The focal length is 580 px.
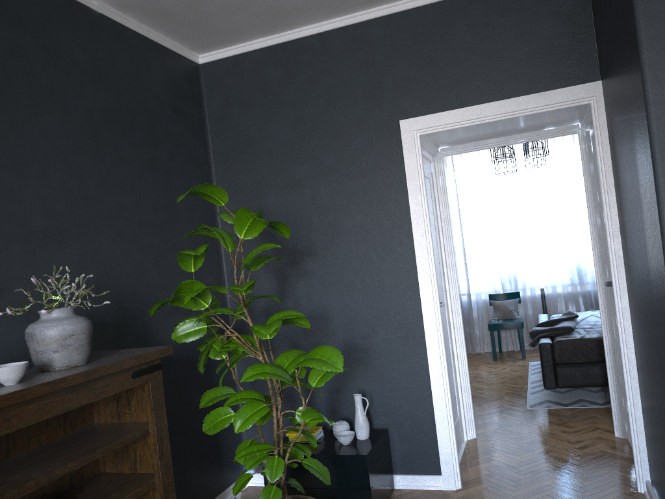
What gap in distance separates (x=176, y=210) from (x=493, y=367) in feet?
15.3

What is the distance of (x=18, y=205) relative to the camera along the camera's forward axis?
2.48m

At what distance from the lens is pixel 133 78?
332 centimetres

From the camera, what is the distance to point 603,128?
3.16 meters

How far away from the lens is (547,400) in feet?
17.0

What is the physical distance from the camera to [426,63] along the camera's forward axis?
351 cm

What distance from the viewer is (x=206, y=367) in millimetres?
3688

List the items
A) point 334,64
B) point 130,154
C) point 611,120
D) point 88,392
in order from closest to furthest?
1. point 88,392
2. point 611,120
3. point 130,154
4. point 334,64

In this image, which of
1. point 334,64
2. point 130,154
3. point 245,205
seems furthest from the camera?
point 245,205

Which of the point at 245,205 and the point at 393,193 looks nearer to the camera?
the point at 393,193

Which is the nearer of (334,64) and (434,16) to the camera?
(434,16)

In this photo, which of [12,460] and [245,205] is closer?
[12,460]

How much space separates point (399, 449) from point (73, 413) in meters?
1.97

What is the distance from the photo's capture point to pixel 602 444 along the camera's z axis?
3.96 m

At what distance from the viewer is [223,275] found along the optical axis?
401 centimetres

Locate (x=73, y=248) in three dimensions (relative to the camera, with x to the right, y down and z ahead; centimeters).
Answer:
(-123, -5, 274)

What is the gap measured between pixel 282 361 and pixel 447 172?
5786 mm

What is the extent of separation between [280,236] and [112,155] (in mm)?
1214

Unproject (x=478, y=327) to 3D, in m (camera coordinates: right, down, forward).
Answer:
(2.00, 0.94, 7.92)

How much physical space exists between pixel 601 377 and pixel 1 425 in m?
4.48

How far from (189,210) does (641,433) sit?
2949mm

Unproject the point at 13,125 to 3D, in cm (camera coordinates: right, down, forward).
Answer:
(-138, -58, 250)

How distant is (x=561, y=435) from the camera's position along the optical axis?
4.23m
